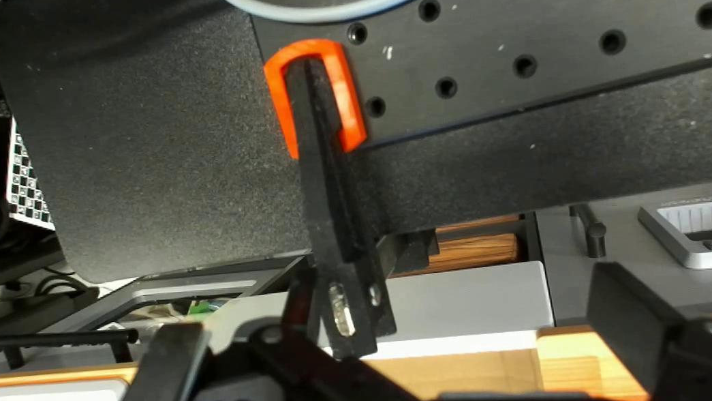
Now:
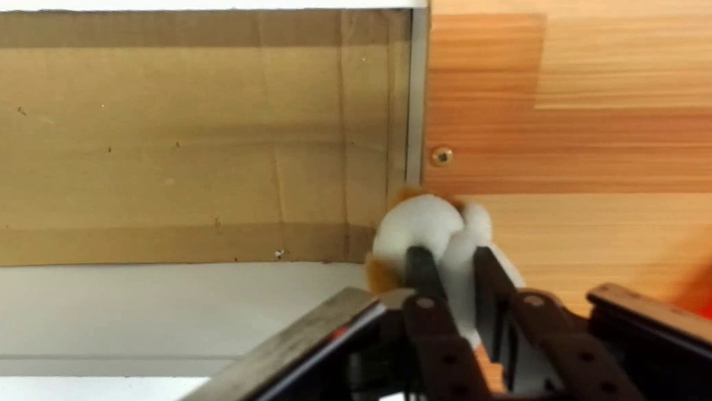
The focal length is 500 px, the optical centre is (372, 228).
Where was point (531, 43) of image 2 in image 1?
[592, 367]
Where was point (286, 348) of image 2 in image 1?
on the gripper
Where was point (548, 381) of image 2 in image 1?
on the gripper
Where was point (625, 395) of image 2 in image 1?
on the gripper
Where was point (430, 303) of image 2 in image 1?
on the gripper
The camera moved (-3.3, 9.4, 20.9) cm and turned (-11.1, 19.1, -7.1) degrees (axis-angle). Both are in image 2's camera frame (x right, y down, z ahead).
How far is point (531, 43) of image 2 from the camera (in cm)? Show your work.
In image 1: (592, 367)
Lens distortion: small
With the camera's turn undone = (592, 367) rotated by (11.1, -19.1, 7.1) degrees = (398, 273)
Shift in y = 273 - 43 = 230 px
Pixels from centre = 273 - 228 = 45 px
Depth = (focal length · move down - pixels from centre · move ahead) / shift = (500 · 9.4 - 45 · 20.9) / 230 = (4700 - 940.5) / 230 = 3759.5 / 230 = 16.3 cm
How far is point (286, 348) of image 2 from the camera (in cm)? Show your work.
In image 1: it moves with the camera, so can't triangulate
Depth by eye ≈ 10.7 cm
